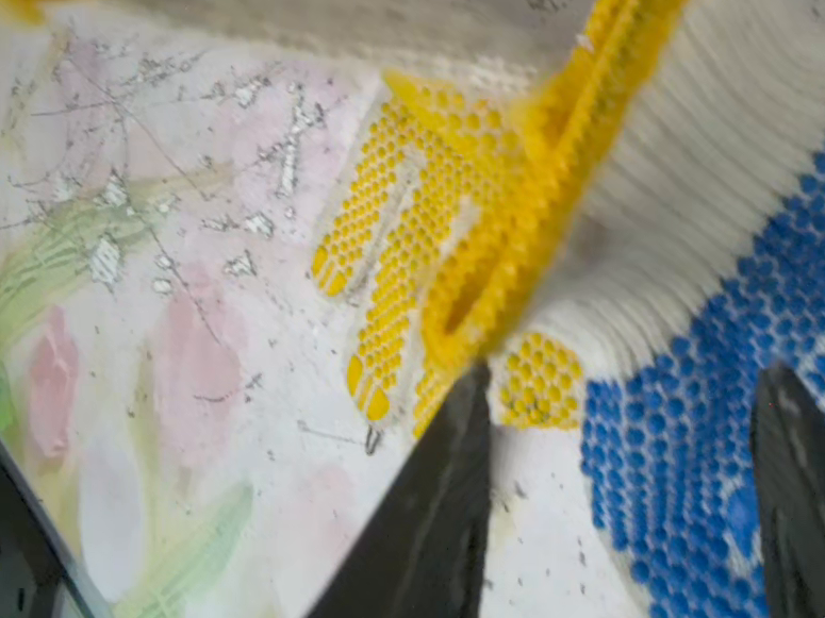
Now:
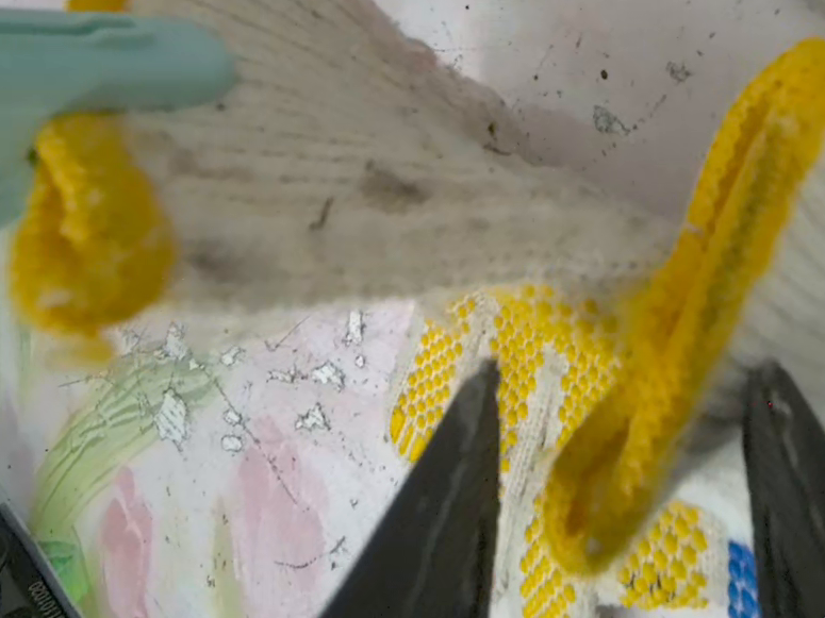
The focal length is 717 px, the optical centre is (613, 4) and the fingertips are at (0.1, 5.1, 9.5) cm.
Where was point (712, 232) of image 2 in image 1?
[603, 44]
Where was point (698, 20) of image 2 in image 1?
out of view
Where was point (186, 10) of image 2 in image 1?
out of view
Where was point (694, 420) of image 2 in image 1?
[578, 215]
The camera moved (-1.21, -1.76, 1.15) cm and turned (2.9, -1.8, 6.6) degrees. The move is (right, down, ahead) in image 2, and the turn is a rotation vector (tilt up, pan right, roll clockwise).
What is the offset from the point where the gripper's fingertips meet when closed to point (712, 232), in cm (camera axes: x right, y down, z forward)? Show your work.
In image 1: (603, 44)
Lens distortion: small, but non-square pixels can throw off triangulation
Depth ≈ 9.9 cm
Right of the camera ≈ 1.4 cm
Down from the camera ≈ 2.9 cm
From the fingertips = (right, down, depth) - fingertips = (1.4, 2.9, 9.9) - (0.1, 5.1, 9.5) = (1.3, -2.2, 0.4) cm
Between the fingers? maybe
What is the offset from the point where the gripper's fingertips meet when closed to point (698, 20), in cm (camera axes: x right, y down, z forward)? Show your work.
In image 1: out of view, so can't triangulate
Depth ≈ 16.8 cm
Right of the camera = (x - centre x) × depth / focal length = (698 - 613) × 16.8 / 717 = 2.0 cm
Down from the camera = (y - centre y) × depth / focal length = (20 - 4) × 16.8 / 717 = 0.4 cm
From the fingertips = (right, down, depth) - fingertips = (2.0, 0.4, 16.8) - (0.1, 5.1, 9.5) = (1.9, -4.7, 7.3) cm
Between the fingers? no
